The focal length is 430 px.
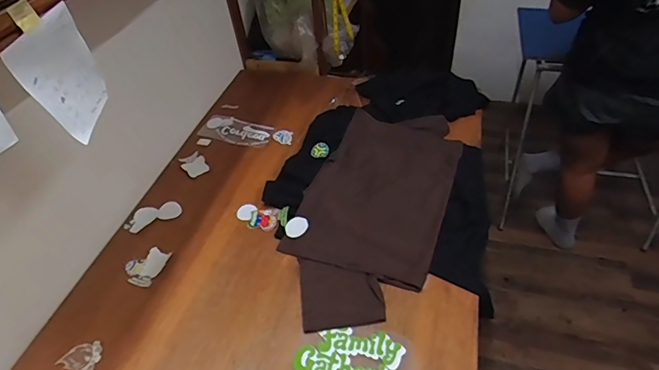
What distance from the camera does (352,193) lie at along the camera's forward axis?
1114 millimetres

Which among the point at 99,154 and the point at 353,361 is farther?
the point at 99,154

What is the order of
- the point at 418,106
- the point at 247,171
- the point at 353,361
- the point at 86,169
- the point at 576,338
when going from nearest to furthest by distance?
the point at 353,361, the point at 86,169, the point at 247,171, the point at 418,106, the point at 576,338

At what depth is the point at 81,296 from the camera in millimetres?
1014

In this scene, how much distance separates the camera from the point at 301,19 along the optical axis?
1.441 metres

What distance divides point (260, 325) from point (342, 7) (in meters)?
1.060

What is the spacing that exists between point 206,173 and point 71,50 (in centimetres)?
71.2

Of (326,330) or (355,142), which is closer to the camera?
(326,330)

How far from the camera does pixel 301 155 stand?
1221 mm

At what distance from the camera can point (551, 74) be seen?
161.4cm

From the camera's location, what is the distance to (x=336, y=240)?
39.74 inches

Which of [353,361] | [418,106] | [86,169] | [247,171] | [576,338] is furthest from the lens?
[576,338]

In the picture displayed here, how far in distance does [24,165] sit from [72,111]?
538 millimetres

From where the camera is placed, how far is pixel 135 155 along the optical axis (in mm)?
1216

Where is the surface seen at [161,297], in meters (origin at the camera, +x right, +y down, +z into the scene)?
(-0.377, 0.253, 0.962)

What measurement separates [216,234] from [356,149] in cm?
45.0

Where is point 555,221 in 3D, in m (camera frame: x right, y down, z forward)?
(0.993, 0.160, 1.889)

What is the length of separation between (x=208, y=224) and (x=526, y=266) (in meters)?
1.421

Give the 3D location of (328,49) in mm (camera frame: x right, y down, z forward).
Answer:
(-4, -480, 1518)

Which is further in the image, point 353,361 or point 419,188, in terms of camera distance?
point 419,188

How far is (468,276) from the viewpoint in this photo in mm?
970

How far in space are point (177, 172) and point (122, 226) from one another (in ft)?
0.716

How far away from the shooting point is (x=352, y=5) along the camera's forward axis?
6.851 feet
